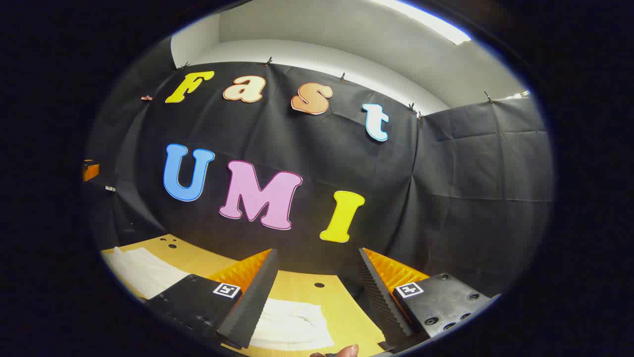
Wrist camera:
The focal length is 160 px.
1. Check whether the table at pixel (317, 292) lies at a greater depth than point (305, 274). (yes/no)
No
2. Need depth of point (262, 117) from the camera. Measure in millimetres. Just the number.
734
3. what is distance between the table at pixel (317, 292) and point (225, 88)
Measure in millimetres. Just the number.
1378
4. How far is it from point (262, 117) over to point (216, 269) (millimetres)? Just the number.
963
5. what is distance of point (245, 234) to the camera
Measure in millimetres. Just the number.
740
